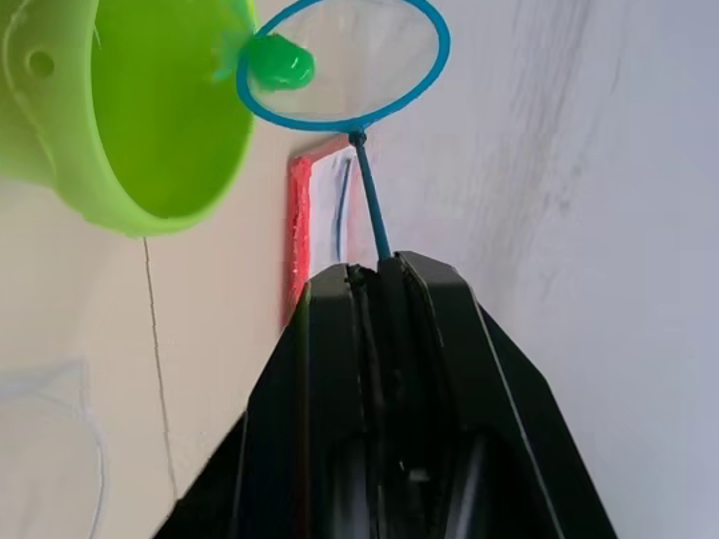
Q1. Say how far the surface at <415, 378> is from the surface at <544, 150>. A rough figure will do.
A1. 648 millimetres

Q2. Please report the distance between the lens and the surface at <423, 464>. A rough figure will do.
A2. 65 millimetres

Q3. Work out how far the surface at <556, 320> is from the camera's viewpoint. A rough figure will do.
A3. 709 millimetres

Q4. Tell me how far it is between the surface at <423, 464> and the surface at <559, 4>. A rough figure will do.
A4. 654 millimetres

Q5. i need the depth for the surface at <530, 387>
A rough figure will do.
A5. 63 millimetres

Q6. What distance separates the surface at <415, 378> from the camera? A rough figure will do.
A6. 66 millimetres

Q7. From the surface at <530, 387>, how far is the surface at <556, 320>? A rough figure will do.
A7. 692 millimetres

